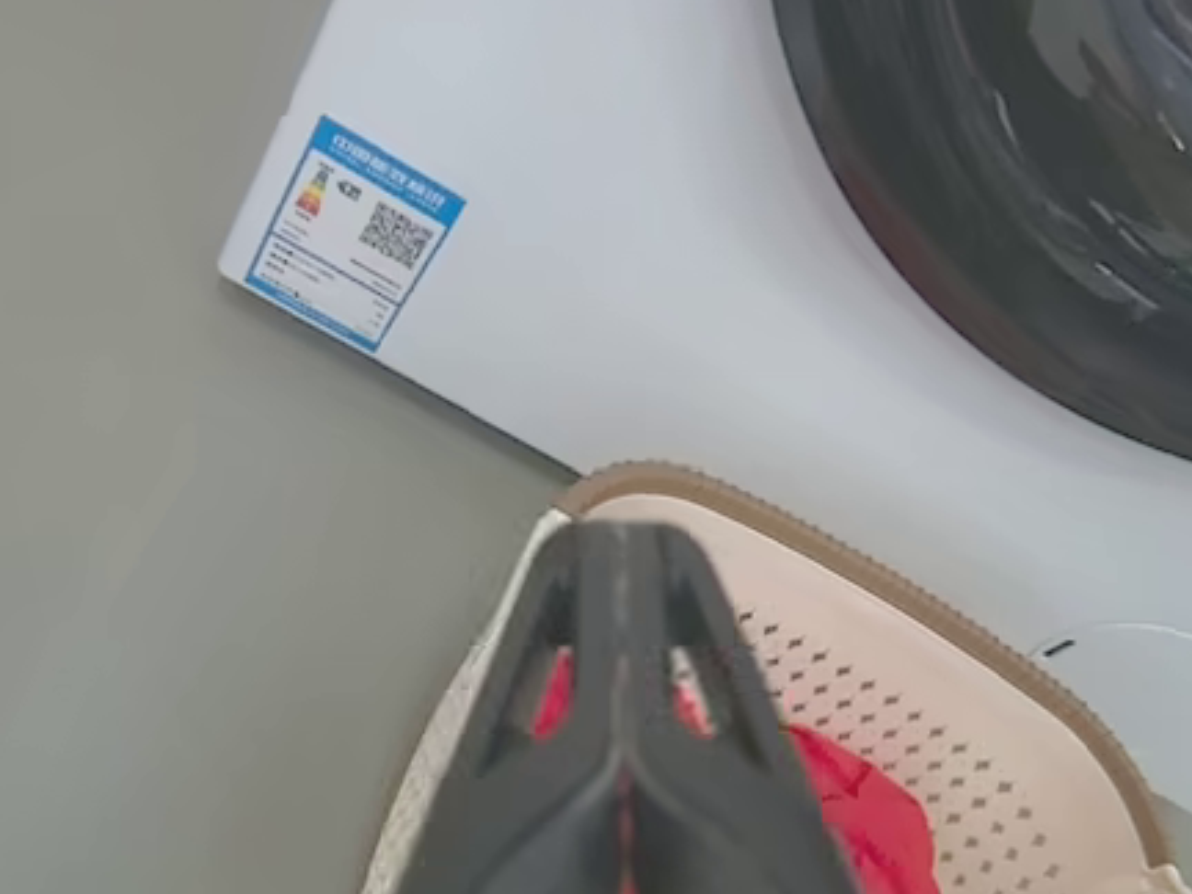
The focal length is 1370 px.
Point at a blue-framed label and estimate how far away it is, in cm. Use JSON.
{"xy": [357, 227], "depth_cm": 64.3}
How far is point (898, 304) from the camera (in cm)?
59.0
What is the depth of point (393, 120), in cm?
59.2
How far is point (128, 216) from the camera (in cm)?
70.2
